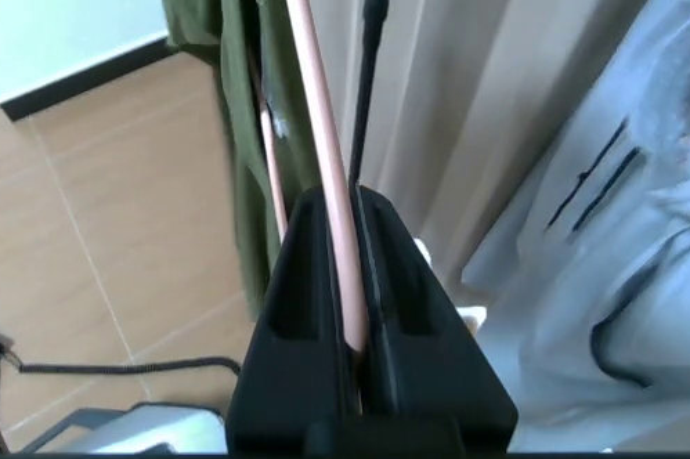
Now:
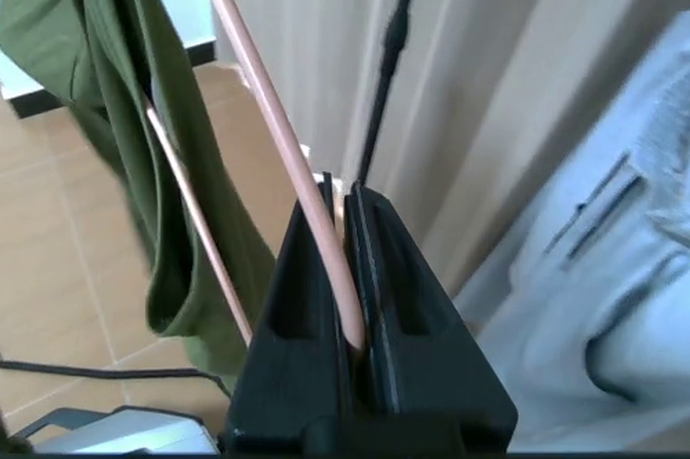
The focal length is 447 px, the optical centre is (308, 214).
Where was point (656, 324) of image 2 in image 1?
[663, 308]
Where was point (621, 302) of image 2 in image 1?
[627, 284]
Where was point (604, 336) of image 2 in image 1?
[611, 320]
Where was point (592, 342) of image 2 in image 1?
[599, 326]
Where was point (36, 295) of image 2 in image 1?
[48, 298]
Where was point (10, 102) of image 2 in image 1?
[1, 107]
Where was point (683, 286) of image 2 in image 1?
out of view
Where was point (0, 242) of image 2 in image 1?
[7, 249]
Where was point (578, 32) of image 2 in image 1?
out of view
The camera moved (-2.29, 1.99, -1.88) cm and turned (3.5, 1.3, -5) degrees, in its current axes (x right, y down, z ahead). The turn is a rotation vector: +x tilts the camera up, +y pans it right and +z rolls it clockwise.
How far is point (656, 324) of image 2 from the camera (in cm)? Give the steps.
In image 1: (663, 308)
Lens distortion: too large to triangulate
Depth ≈ 29.0 cm
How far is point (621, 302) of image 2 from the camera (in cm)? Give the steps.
In image 1: (627, 284)
Lens distortion: small
Without the rotation = (627, 284) rotated by (-3.5, -1.3, 5) degrees = (608, 338)
Shift in y = 338 - 302 = 36 px
Pixels from centre = 338 - 214 = 124 px
Depth = (focal length × move down - pixels from centre × move ahead) / shift = (447 × 1.99 - 124 × (-1.88)) / 36 = (889.53 - (-233.12)) / 36 = 1122.65 / 36 = 31.2 cm
